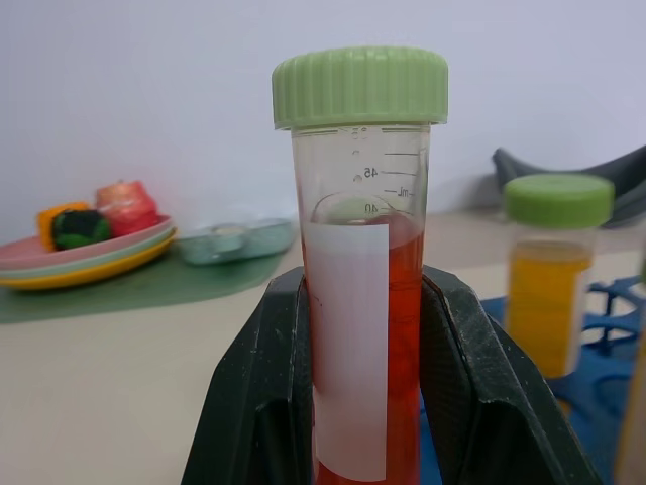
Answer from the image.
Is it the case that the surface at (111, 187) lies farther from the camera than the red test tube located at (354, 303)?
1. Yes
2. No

1

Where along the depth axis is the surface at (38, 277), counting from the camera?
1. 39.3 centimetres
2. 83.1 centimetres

1

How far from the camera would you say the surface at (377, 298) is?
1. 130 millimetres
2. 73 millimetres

2

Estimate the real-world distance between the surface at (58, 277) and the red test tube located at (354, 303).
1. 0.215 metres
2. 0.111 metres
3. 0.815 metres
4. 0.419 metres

4

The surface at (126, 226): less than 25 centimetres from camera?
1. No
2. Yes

1

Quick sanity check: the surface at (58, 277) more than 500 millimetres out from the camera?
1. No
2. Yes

1

